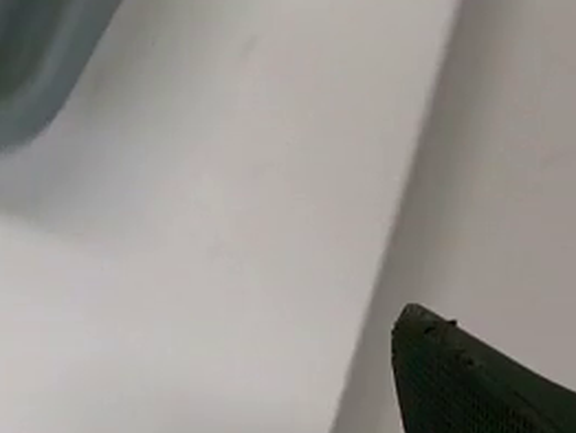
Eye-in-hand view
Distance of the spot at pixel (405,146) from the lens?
62.1 centimeters
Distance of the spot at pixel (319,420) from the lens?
58.5 centimeters
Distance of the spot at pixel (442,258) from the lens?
59.3 centimeters
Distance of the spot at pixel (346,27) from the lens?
60.2 centimeters
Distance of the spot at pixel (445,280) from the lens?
58.2 centimeters
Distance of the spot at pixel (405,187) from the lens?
62.0 centimeters
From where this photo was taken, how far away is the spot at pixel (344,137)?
59.9 centimeters
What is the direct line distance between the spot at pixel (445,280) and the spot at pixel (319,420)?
12.5 centimeters
